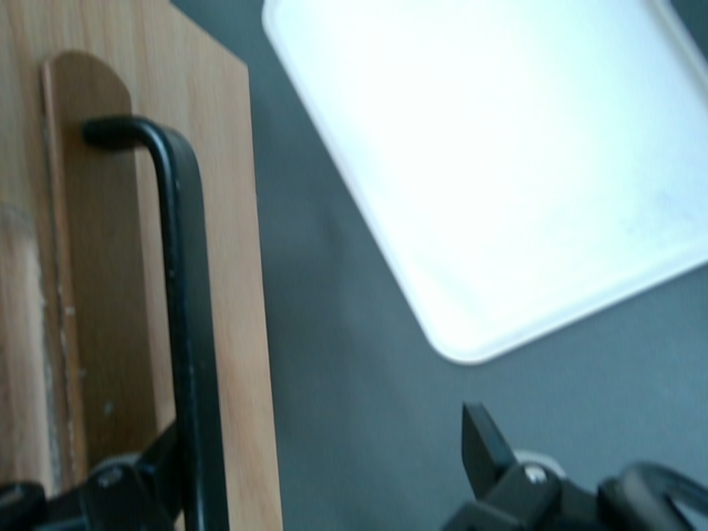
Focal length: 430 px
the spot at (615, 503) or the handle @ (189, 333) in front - The spot at (615, 503)
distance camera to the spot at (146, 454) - 10.9 cm
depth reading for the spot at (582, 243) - 34.4 cm
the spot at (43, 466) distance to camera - 11.7 cm
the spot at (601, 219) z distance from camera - 33.9 cm
